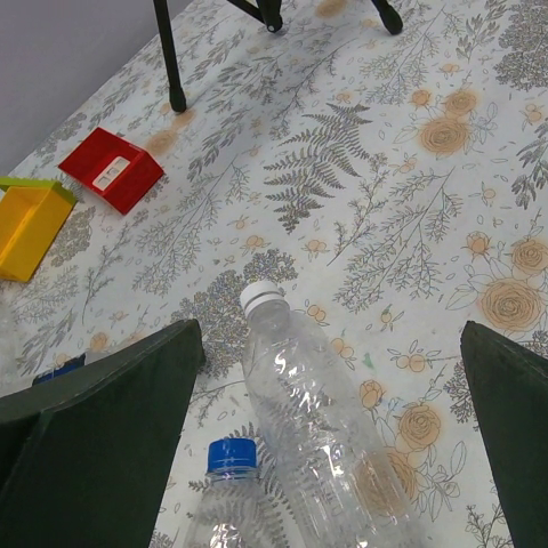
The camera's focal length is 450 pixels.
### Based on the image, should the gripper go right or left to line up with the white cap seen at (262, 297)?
left

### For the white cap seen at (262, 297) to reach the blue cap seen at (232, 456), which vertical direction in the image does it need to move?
down

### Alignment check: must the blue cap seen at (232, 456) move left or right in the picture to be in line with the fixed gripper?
right

